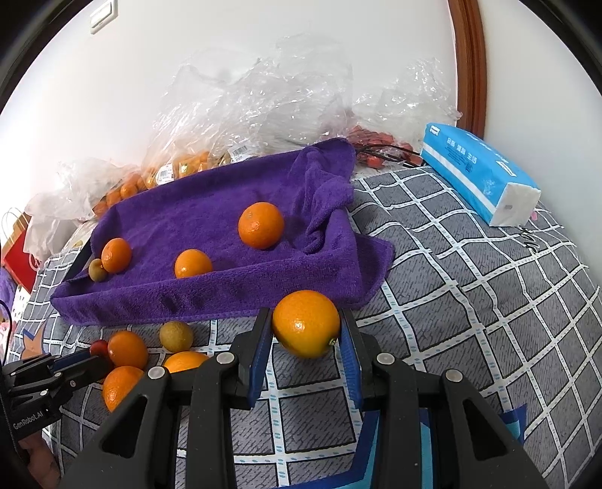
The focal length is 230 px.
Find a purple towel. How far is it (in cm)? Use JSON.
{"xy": [211, 211], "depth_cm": 26.3}
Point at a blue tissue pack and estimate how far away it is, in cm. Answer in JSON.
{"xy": [478, 181], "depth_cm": 18.0}
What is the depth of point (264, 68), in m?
0.239
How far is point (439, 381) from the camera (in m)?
0.067
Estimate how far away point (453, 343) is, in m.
0.110
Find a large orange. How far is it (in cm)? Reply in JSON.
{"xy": [306, 328], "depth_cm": 9.9}
